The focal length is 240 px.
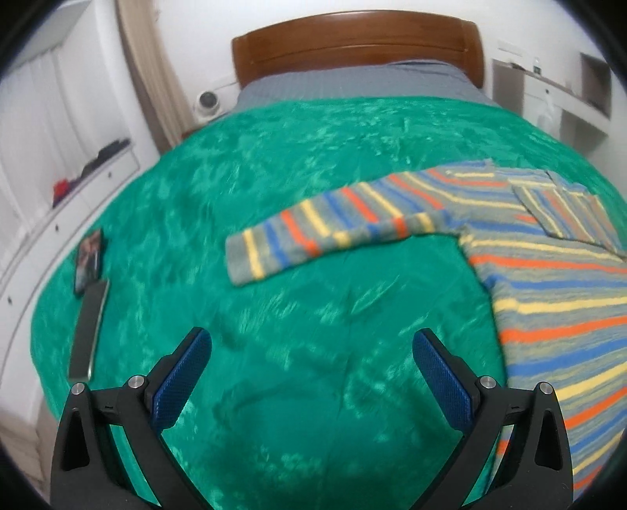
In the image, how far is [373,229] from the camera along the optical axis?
211 mm

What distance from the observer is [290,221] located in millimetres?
259

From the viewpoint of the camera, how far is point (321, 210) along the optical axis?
0.258 metres

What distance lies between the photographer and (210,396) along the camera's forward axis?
14.5 centimetres

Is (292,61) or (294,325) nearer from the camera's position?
(294,325)

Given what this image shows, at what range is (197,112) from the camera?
1503 mm

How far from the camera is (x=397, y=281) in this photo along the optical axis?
0.603ft

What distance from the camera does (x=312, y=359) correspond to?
15.6 centimetres

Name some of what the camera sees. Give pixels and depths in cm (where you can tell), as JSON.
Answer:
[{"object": "phone", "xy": [89, 261]}, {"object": "green bedspread", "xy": [274, 204], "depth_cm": 28.9}, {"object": "small striped knit sweater", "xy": [549, 281]}, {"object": "wooden headboard", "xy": [353, 47]}]

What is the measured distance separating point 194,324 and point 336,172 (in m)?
0.262

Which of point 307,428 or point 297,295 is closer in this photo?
point 307,428

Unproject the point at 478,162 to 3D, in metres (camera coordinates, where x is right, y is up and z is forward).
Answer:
(0.271, 0.155, 0.295)

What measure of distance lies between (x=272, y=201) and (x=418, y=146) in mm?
276

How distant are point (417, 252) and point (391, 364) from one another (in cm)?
10.5

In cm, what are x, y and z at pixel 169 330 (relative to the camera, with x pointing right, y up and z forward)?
(-12.9, -6.5, 18.7)

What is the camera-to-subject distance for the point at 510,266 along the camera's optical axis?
16.0cm

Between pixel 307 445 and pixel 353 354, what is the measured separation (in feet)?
0.227

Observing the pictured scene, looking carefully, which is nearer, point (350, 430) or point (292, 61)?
point (350, 430)
